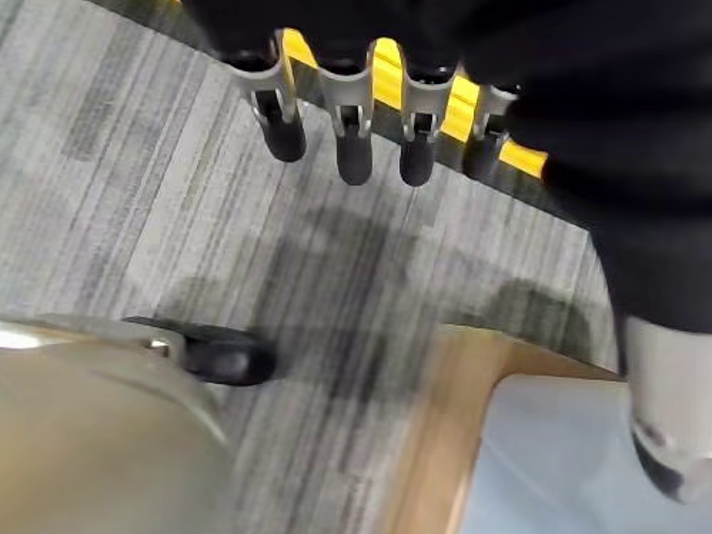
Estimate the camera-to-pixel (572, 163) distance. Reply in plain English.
From where the picture was taken, pixel (572, 163) is about 62 mm away.
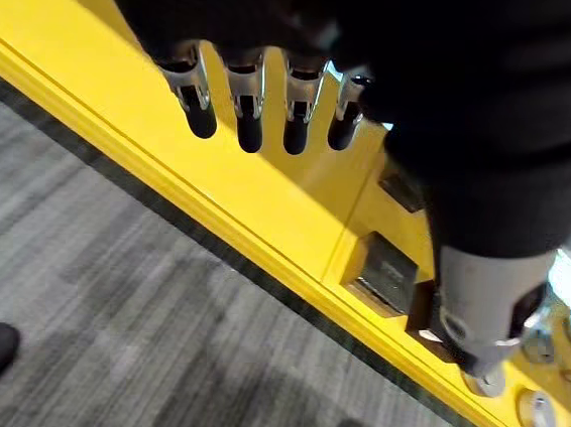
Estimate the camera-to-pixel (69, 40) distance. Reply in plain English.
From where the picture was taken, pixel (69, 40) is about 414 mm away.
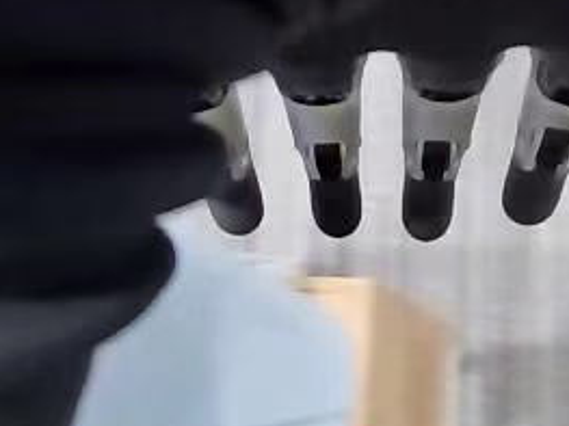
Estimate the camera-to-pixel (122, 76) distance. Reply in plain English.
From where the picture was taken, pixel (122, 76) is about 66 mm away.
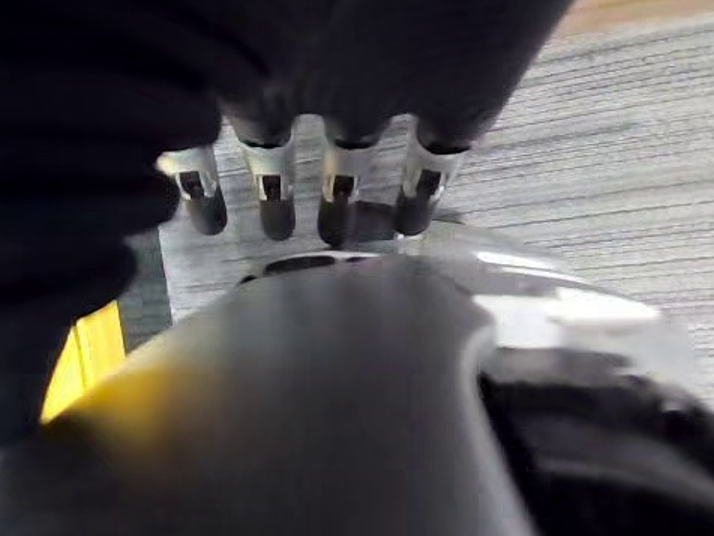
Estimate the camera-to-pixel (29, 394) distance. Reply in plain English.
From where the picture was taken, pixel (29, 394) is about 68 mm away.
